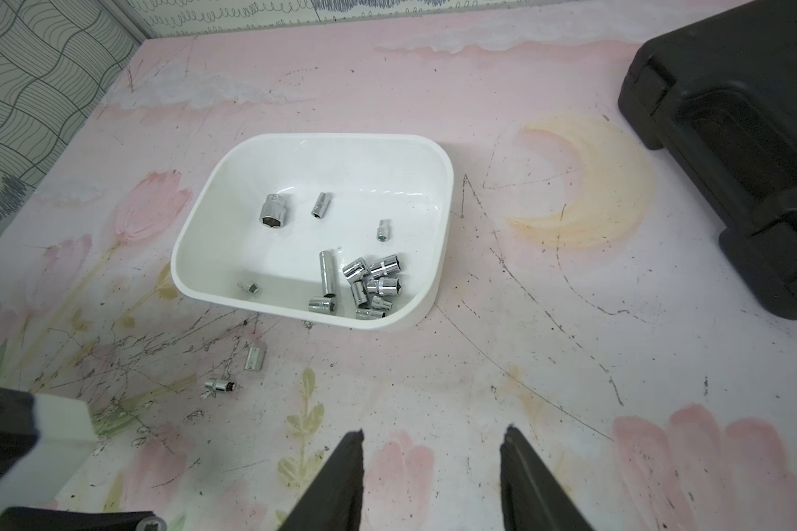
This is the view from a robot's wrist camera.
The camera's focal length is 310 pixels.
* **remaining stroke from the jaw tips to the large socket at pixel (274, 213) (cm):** 26.2
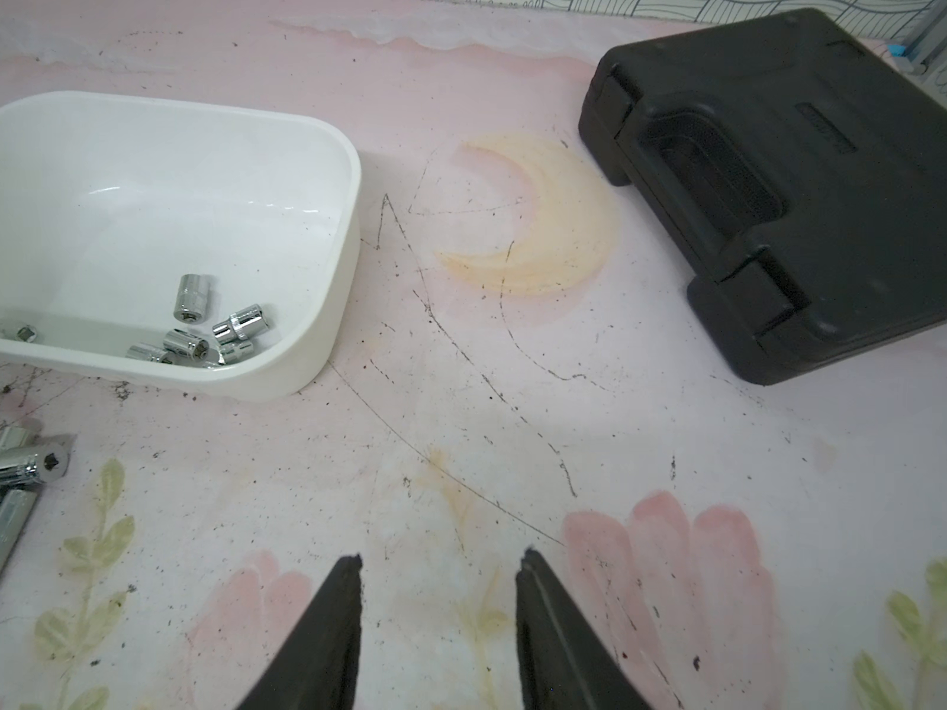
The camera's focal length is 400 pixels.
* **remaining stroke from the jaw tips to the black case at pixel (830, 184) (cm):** 18.0
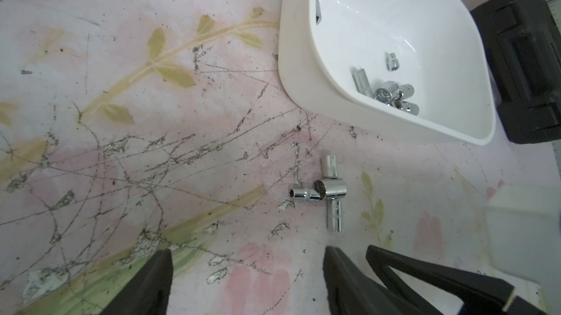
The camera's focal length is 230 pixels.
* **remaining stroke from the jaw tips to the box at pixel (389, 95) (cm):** 18.3
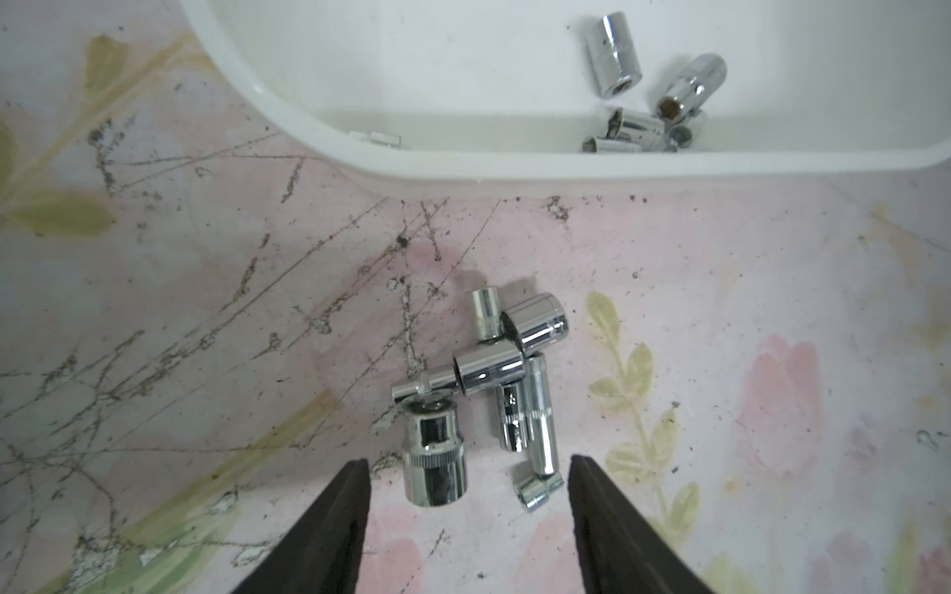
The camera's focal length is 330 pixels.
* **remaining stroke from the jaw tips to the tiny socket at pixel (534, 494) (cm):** 2.3
